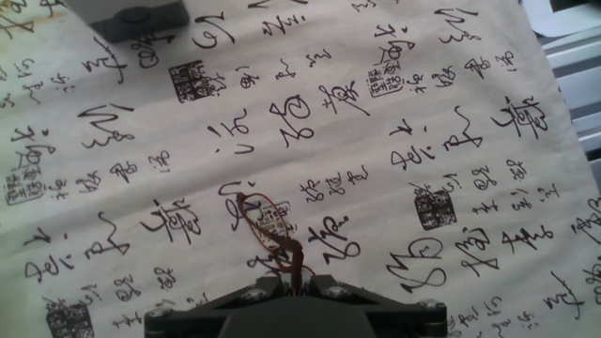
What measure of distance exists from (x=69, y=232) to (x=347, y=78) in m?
0.257

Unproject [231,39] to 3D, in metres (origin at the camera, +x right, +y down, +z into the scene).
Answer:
(-0.060, -0.104, 0.354)

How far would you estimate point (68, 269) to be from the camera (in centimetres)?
33.4

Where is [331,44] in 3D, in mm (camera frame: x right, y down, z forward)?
(23, -102, 360)

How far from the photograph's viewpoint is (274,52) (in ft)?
1.171

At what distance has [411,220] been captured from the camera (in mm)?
355

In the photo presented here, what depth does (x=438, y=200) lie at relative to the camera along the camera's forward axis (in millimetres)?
358

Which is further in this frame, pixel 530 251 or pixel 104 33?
pixel 530 251

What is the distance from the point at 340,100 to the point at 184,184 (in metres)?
0.146

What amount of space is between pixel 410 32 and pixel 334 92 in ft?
0.272

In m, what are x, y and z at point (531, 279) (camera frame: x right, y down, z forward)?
(0.191, 0.096, 0.359)

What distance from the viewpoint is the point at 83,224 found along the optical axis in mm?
337

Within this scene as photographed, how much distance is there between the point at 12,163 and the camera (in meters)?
0.337

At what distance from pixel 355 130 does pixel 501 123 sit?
5.02 inches

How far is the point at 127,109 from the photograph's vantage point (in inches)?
13.62

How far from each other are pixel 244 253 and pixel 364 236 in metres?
0.100

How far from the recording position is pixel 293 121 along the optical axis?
0.355 m

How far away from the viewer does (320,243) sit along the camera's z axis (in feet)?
1.145

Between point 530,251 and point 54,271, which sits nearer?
point 54,271

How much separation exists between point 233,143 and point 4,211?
0.610ft
